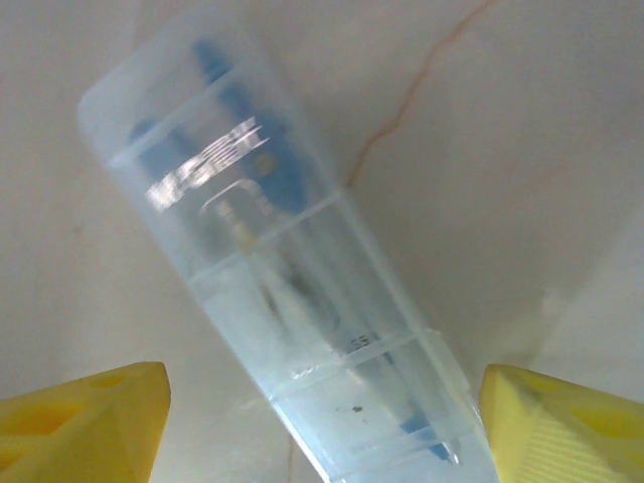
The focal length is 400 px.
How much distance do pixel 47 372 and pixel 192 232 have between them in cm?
7.3

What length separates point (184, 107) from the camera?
9.6cm

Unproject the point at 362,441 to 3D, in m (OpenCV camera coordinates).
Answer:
(0.012, 0.057, 0.113)

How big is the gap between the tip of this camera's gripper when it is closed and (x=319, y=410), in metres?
0.023

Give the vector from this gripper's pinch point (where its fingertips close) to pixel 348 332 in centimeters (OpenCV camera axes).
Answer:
(0.6, -1.0, 1.0)

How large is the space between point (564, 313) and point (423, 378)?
0.126 ft

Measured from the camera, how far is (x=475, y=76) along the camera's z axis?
0.085 m

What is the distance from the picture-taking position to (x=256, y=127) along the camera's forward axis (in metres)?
0.093

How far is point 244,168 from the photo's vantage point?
9.6cm

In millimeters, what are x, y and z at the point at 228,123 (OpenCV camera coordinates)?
(-22, -28, 94)

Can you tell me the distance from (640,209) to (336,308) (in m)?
0.073

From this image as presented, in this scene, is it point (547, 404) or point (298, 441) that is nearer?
point (547, 404)

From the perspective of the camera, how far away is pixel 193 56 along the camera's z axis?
3.65 inches

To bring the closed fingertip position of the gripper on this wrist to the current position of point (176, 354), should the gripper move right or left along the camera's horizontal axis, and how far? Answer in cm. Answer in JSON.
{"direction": "left", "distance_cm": 4.4}

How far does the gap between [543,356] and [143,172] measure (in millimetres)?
112

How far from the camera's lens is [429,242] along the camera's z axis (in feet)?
0.316

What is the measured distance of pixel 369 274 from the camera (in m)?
0.100

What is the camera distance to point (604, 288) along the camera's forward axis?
93 mm

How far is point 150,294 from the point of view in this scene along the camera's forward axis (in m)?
0.112

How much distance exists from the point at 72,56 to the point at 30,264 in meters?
0.060

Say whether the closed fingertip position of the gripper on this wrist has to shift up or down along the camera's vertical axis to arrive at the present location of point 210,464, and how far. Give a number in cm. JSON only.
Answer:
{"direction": "down", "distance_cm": 3.8}

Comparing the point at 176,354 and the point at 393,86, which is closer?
the point at 393,86

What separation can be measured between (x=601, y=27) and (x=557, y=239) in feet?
0.147

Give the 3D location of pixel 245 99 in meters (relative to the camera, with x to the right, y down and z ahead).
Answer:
(-0.018, -0.034, 0.093)
